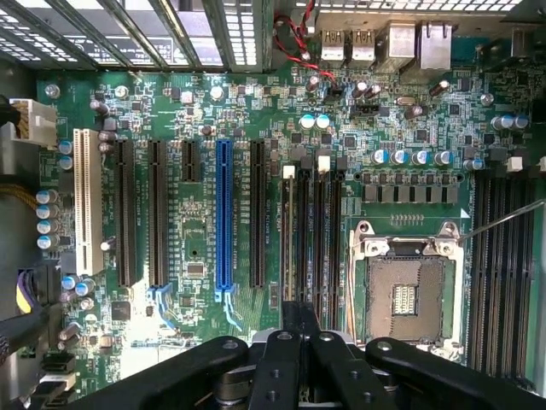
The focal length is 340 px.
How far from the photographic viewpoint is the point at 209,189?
0.690 feet

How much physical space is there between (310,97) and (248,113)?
40 millimetres

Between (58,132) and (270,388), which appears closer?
(270,388)

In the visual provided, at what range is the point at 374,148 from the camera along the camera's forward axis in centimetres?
21.1

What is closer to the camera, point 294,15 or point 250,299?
point 294,15

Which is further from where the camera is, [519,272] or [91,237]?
[519,272]

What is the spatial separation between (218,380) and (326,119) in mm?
156

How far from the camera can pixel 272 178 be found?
0.691 feet

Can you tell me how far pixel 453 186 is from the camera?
0.684 ft

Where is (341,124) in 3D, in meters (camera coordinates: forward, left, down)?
(0.210, -0.043, -0.053)

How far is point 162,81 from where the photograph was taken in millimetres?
206

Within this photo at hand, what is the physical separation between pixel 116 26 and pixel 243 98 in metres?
0.079

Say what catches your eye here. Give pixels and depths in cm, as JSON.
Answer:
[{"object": "empty processor socket", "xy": [405, 289], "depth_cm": 21.5}]

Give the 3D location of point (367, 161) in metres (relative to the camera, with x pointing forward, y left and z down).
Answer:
(0.211, -0.060, -0.030)

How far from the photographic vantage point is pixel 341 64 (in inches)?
8.03

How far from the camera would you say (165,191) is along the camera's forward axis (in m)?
0.207

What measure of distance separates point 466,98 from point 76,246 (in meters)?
0.263

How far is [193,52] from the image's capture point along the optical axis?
182mm
